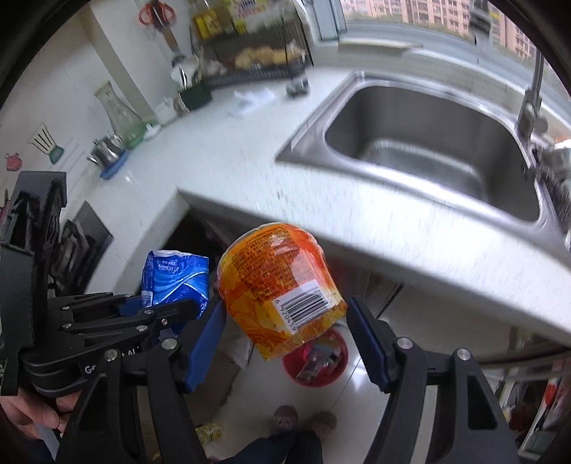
Is there a red bin in view? Write 1 for yes and 0 for no. Answer: 1
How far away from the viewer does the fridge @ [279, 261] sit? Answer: The camera can't see the fridge from here.
